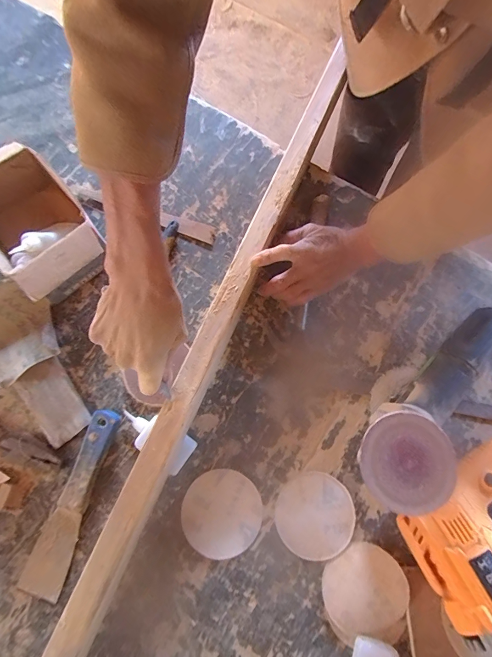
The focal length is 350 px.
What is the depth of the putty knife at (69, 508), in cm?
40.9
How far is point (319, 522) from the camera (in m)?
0.421
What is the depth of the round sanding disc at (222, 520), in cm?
41.9
